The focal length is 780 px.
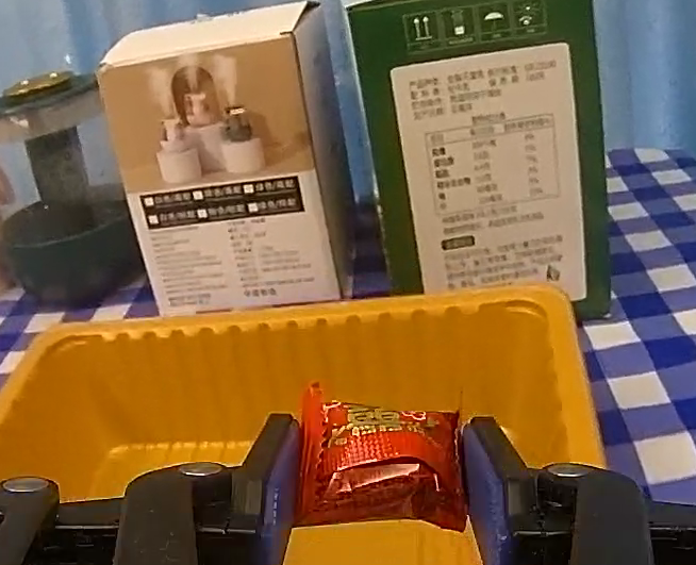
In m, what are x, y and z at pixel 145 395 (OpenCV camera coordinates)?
(-0.106, 0.059, 0.406)

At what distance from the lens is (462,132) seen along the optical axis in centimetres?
40.4

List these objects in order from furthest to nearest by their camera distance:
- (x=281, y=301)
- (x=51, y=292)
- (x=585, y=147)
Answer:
1. (x=51, y=292)
2. (x=281, y=301)
3. (x=585, y=147)

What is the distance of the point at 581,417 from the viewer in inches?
11.41

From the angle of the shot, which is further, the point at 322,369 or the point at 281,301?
the point at 281,301

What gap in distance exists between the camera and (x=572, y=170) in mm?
415

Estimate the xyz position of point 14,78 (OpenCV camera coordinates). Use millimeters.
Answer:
(-399, -238, 867)

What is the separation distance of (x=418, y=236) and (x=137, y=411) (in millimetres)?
178

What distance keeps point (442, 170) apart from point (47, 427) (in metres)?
0.243

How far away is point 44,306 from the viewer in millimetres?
599

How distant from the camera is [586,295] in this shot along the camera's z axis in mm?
450

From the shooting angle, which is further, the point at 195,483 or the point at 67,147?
the point at 67,147

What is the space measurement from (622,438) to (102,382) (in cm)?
26.6

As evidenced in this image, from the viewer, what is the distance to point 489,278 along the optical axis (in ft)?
1.451

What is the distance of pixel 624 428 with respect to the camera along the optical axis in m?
0.370

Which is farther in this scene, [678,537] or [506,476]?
[506,476]

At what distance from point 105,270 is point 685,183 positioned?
0.467 m

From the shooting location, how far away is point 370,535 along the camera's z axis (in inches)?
13.42

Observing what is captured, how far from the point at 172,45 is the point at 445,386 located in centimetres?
27.9

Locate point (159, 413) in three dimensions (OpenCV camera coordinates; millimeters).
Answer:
(-99, 69, 408)

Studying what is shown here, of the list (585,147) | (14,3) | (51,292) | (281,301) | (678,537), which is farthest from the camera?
(14,3)

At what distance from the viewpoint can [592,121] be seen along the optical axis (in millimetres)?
403

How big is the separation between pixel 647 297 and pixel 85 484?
13.52 inches
